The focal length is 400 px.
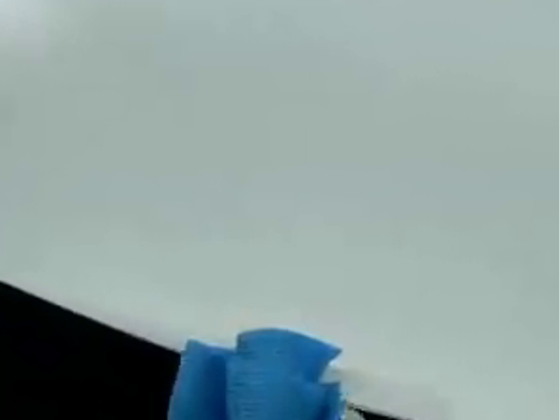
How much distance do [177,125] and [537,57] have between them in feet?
0.829

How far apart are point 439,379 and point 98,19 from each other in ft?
1.229

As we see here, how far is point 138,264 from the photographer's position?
17.0 centimetres

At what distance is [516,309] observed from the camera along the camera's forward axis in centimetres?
14.2

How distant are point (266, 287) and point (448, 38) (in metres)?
0.213

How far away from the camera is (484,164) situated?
18.2 cm

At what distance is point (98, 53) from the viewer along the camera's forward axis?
0.274 metres

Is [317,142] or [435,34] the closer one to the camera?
[317,142]

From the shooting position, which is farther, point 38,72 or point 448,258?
point 38,72

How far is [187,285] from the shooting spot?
162 millimetres

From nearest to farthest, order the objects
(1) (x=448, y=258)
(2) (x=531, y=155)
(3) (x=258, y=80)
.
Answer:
(1) (x=448, y=258)
(2) (x=531, y=155)
(3) (x=258, y=80)

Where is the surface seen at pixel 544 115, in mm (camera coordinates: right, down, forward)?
(161, -65, 199)

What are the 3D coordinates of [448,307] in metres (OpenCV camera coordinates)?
(0.069, 0.037, 0.146)

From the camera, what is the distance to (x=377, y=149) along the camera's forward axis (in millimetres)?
190

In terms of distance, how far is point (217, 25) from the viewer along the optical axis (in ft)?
0.881

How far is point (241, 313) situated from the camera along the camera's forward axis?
153 mm

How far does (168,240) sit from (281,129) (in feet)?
0.264

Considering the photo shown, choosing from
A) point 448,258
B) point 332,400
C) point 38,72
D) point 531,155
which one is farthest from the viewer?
point 38,72

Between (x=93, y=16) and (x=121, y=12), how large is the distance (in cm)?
3.5

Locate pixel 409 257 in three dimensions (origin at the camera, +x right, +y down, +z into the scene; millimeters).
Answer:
(54, 18, 159)

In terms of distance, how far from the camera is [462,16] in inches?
10.17

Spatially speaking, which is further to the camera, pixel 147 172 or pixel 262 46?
pixel 262 46

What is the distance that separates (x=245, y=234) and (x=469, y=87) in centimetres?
16.0
